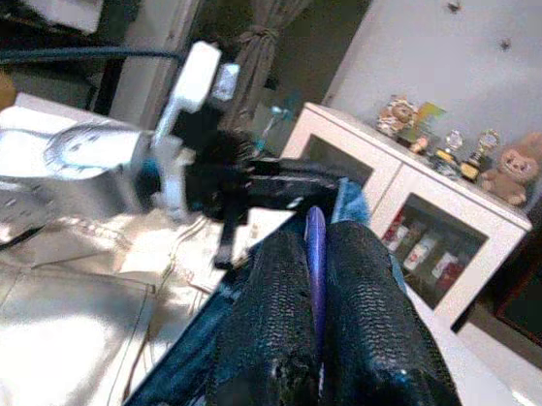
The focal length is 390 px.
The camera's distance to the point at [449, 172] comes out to 1.069m.
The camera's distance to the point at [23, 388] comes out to 0.269m.
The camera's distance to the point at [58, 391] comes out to 0.278m.
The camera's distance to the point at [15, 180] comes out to 0.261m.
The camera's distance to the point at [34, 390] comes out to 0.271m.
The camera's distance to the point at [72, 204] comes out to 0.277m.
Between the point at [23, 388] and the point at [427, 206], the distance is 1.059m.
